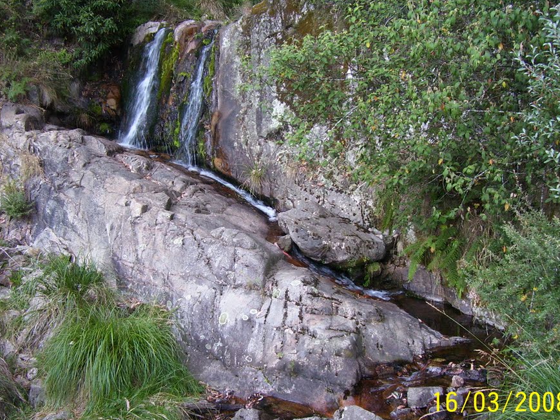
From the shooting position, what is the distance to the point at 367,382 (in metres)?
5.72

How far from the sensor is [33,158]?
876cm

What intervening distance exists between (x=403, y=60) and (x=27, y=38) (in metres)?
9.12

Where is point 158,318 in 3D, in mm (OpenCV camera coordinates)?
(-1519, 1361, 6227)

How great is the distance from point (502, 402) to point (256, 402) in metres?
2.53

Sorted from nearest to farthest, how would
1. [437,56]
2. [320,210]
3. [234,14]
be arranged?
[437,56]
[320,210]
[234,14]

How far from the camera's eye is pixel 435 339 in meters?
6.32

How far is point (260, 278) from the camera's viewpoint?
254 inches

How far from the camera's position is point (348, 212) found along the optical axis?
8.41 meters

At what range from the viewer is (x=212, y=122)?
10235mm

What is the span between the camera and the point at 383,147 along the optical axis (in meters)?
6.32

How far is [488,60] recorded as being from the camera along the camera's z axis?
510cm

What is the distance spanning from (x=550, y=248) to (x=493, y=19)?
7.24 feet

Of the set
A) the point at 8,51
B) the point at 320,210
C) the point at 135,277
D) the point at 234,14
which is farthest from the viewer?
the point at 234,14

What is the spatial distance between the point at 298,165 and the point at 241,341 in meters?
3.72

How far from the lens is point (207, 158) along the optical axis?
33.6ft

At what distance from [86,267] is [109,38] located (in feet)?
23.2

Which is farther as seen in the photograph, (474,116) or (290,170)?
(290,170)

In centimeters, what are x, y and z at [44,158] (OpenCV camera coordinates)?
(-418, -91, 878)

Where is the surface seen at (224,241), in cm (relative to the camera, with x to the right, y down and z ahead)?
(-76, 44, 684)

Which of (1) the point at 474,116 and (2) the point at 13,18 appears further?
(2) the point at 13,18

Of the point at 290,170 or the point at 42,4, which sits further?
the point at 42,4

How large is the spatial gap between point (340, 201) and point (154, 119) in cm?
499
